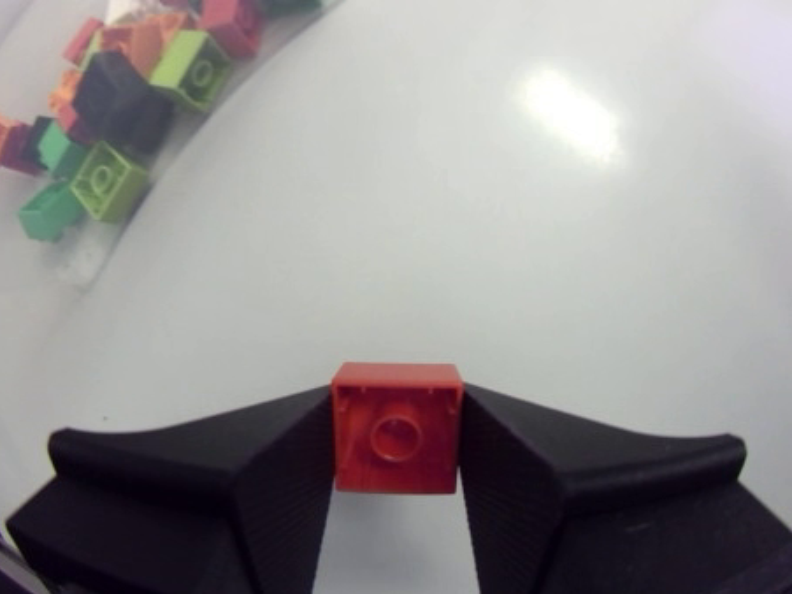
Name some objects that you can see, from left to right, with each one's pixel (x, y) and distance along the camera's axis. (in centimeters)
- lime green toy brick: [108, 183], 14.1 cm
- black toy brick: [111, 99], 11.3 cm
- lime green toy brick: [192, 69], 13.6 cm

